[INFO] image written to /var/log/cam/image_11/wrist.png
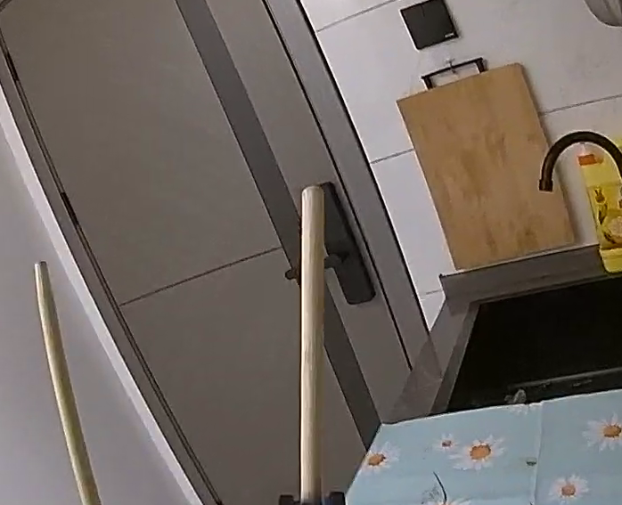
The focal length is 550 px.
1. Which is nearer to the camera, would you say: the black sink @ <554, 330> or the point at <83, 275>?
black sink @ <554, 330>
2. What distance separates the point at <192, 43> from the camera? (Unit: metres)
1.21
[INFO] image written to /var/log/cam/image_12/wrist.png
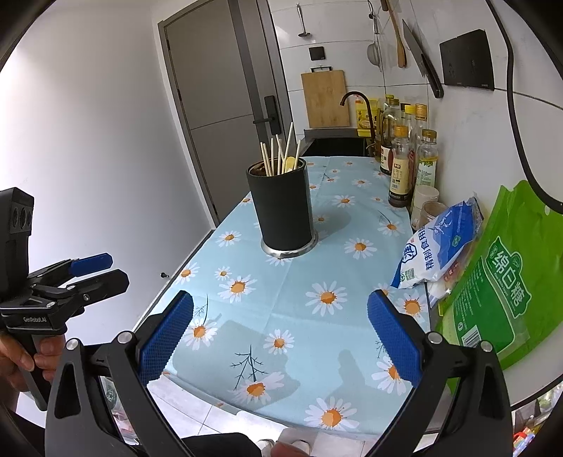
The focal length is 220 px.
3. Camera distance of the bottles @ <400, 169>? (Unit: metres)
0.43
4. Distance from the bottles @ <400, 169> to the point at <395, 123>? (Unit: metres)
0.24
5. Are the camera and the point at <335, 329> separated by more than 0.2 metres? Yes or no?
yes
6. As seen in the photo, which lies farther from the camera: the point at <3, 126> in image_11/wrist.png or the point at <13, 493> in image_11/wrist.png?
point at <3, 126> in image_11/wrist.png
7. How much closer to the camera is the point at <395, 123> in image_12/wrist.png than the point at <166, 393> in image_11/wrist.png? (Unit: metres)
1.06
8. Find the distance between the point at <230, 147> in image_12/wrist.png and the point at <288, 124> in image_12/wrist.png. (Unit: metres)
0.50
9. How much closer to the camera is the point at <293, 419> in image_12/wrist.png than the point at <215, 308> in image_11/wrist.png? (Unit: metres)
1.24
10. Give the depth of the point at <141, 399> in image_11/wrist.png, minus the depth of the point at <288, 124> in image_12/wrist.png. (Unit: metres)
0.32
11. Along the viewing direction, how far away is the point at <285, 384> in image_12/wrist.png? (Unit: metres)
0.22
